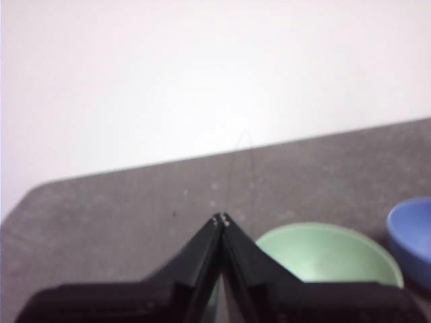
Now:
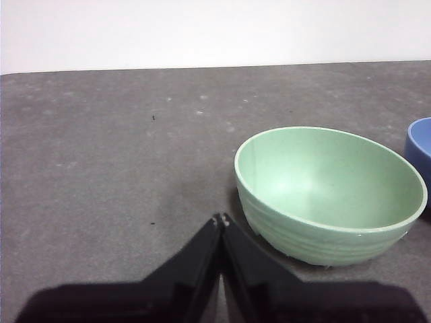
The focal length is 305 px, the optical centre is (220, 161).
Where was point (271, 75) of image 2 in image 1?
[272, 155]
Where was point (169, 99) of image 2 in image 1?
[185, 192]
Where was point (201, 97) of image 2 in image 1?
[212, 186]
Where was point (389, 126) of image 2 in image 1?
[381, 200]
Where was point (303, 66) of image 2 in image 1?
[300, 142]
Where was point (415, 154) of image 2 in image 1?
[394, 240]
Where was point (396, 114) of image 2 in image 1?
[387, 185]
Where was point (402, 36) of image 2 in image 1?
[385, 104]
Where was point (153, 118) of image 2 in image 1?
[174, 213]
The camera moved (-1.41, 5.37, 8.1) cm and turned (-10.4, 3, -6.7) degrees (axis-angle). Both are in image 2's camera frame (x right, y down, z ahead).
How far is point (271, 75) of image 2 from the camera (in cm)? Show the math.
In image 1: (272, 155)
Lens distortion: small
Without the rotation = (272, 155) rotated by (10.4, -3, 6.7) degrees = (260, 104)
Shift in y = 104 - 75 = 29 px
Pixels from centre = 104 - 161 = -57 px
Depth = (focal length * move down - pixels from centre * move ahead) / shift = (305 * 5.37 - (-57) * 8.1) / 29 = (1637.85 - (-461.7)) / 29 = 2099.55 / 29 = 72.4 cm
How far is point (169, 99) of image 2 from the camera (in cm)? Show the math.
In image 1: (185, 192)
Lens distortion: small
Without the rotation = (185, 192) rotated by (10.4, -3, 6.7) degrees = (169, 131)
Shift in y = 131 - 99 = 32 px
Pixels from centre = 131 - 161 = -30 px
Depth = (focal length * move down - pixels from centre * move ahead) / shift = (305 * 5.37 - (-30) * 8.1) / 32 = (1637.85 - (-243)) / 32 = 1880.85 / 32 = 58.8 cm
